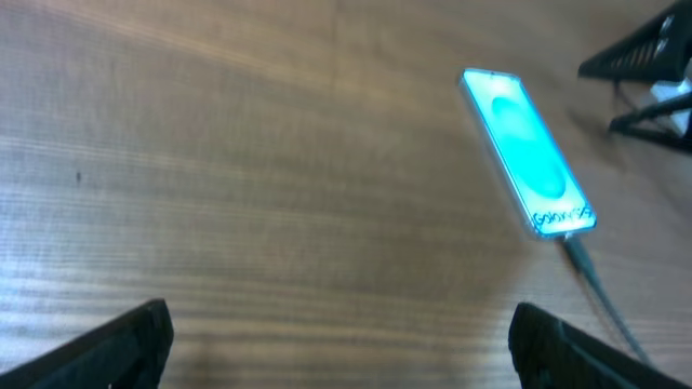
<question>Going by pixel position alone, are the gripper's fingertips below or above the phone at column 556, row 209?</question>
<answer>Below.</answer>
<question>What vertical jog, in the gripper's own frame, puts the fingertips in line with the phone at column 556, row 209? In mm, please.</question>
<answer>Down: 46 millimeters.</answer>
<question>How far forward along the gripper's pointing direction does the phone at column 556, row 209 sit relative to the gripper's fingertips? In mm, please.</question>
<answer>149 millimeters.</answer>
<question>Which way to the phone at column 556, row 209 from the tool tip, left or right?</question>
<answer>Right.</answer>
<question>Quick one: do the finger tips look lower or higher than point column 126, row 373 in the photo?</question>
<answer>Higher.</answer>
